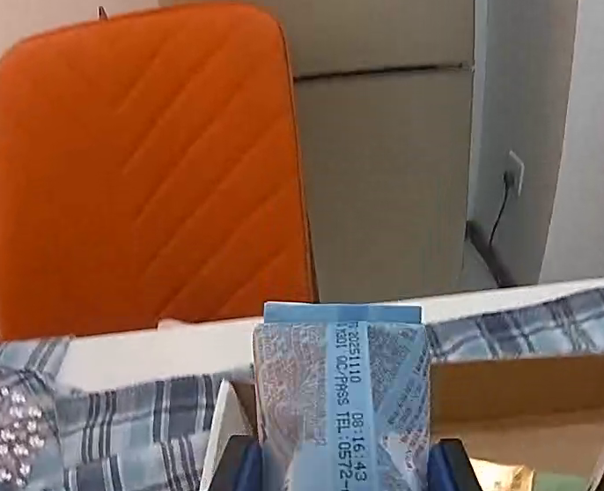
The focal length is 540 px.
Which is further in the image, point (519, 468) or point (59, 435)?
point (59, 435)

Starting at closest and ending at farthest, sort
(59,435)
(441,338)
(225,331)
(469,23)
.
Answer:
(59,435)
(441,338)
(225,331)
(469,23)

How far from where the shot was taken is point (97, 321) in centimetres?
57.5

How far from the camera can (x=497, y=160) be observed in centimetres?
140.7

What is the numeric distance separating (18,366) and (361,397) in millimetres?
305

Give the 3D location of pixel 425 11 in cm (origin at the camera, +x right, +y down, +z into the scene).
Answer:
(19.5, -38.9, 81.9)

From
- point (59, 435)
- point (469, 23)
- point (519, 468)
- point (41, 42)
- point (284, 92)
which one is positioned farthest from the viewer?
point (469, 23)

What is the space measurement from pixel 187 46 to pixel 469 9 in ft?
1.86

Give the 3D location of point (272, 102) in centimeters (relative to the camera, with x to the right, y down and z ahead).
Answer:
(-2.6, -12.2, 45.3)

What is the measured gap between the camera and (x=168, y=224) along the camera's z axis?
0.52 m

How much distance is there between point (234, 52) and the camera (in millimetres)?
450

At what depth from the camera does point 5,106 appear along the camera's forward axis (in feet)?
1.65

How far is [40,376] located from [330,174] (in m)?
0.73

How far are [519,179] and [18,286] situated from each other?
114.1 centimetres

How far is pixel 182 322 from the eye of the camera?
557 mm

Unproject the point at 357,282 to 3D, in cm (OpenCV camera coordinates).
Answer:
(11.2, 7.5, 109.8)

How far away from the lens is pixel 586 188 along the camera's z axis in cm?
110.8

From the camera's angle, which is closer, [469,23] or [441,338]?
[441,338]

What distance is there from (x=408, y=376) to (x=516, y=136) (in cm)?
132.3

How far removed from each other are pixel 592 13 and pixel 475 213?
80.1cm

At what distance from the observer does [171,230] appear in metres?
0.52

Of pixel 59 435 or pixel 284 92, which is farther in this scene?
pixel 284 92

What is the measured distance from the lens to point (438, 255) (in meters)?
1.08
